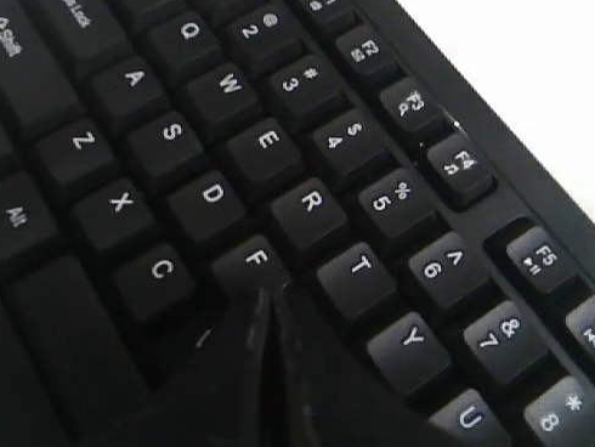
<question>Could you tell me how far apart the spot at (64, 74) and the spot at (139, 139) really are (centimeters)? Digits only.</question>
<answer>3</answer>
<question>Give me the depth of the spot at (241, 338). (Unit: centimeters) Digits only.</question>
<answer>9</answer>
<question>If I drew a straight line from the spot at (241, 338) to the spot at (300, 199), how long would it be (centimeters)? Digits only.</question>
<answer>5</answer>
